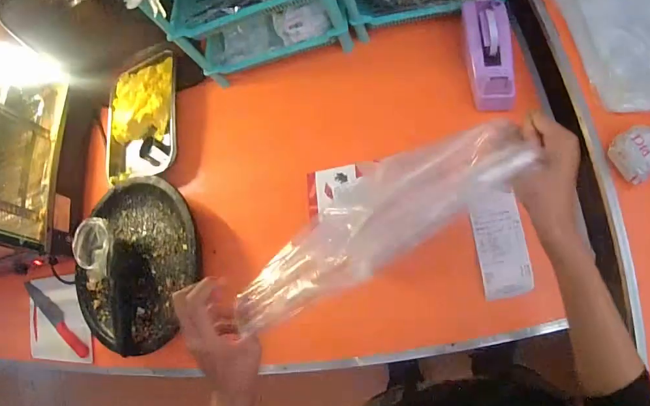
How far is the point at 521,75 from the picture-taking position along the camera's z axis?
0.626m

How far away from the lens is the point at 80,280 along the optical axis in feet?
2.454

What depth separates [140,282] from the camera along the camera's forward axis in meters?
0.714

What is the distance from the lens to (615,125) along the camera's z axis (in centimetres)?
46.5

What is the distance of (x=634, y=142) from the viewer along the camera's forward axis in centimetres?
42.0

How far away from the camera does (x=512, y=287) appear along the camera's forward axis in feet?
1.784

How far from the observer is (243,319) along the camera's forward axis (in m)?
0.394

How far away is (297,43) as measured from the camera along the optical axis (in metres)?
0.738

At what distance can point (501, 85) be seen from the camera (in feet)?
1.878
